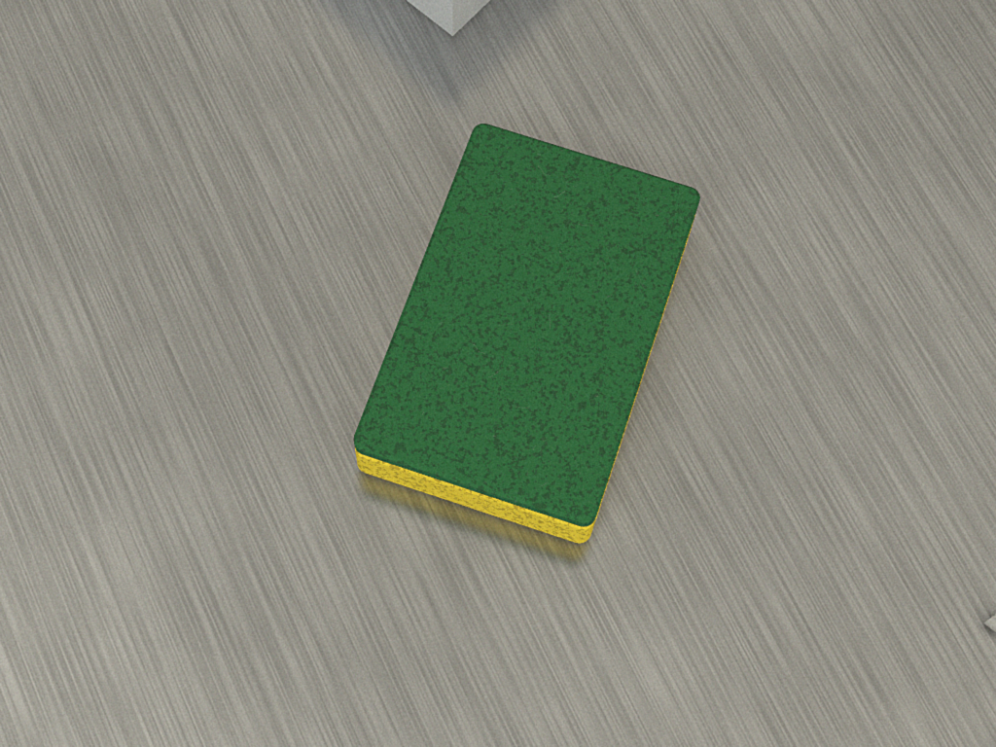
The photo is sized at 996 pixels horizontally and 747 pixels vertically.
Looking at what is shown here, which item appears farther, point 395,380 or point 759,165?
point 759,165

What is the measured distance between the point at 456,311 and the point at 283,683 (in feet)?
0.398

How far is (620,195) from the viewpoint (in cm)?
54.5

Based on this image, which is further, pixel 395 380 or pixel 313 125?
pixel 313 125

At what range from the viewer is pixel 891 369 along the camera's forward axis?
0.552m

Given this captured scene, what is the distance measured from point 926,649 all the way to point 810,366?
9.4cm

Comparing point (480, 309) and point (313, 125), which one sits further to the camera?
point (313, 125)

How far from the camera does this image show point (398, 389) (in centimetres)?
51.9

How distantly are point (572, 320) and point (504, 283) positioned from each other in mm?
24

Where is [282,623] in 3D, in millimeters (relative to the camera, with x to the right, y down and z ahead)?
(-64, 74, 518)

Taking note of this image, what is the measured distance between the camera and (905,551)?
20.91 inches

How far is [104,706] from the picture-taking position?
1.666 ft

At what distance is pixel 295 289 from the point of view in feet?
1.827

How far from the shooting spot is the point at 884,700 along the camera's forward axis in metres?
0.515

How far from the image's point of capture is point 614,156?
57.7 centimetres

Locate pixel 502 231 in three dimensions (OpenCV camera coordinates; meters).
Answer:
(0.001, -0.044, 0.539)

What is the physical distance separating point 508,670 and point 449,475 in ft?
0.198

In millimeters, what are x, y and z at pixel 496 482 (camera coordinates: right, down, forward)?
(0, 32, 510)

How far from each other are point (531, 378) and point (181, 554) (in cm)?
11.7

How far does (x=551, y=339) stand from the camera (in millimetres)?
526
